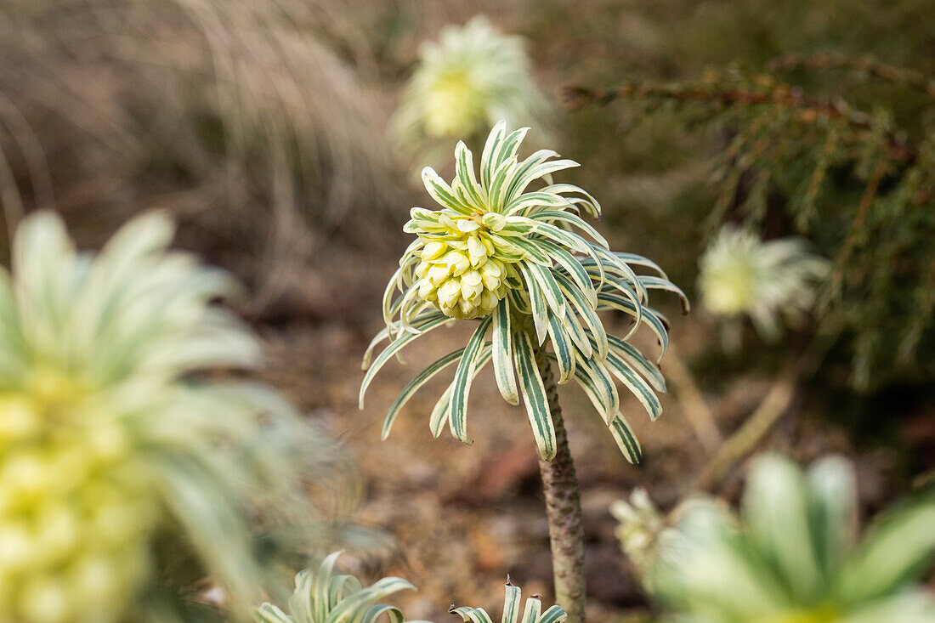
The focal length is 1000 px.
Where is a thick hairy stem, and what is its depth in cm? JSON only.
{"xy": [563, 510], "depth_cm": 48.6}
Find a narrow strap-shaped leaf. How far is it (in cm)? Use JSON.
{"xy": [535, 397], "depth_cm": 44.7}
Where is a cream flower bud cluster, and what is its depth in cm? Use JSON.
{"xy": [461, 266], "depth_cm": 43.3}
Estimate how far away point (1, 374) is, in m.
0.338
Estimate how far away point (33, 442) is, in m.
0.332
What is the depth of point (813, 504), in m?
0.329
